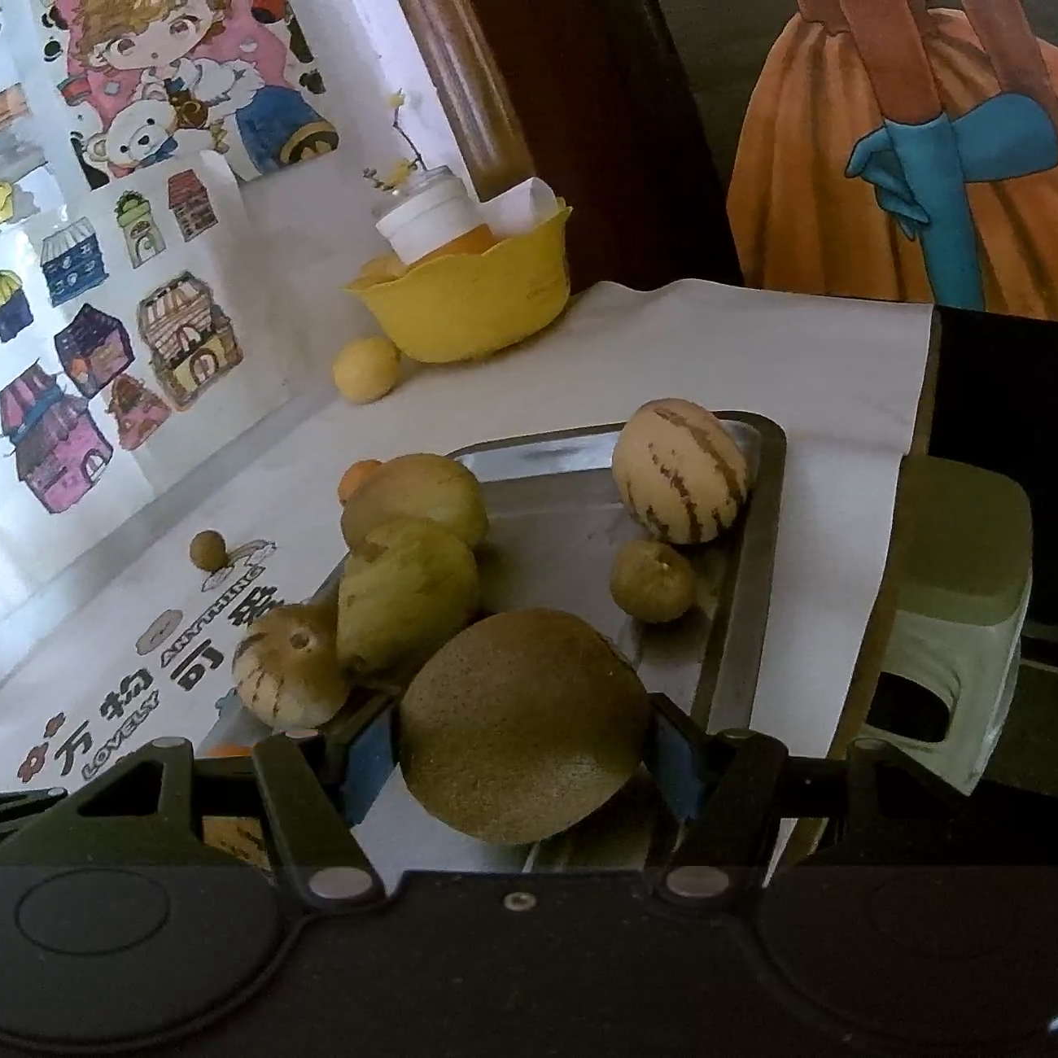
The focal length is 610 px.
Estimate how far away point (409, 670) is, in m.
0.210
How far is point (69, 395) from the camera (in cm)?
36.5
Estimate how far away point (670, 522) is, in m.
0.217
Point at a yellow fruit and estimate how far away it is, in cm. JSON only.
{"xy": [366, 369], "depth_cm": 50.0}
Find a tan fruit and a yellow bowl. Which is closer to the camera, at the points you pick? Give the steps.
Tan fruit: at (678, 468), depth ~ 20.8 cm
Yellow bowl: at (461, 306), depth ~ 45.1 cm
Comparison: 20.8 < 45.1
Closer: tan fruit
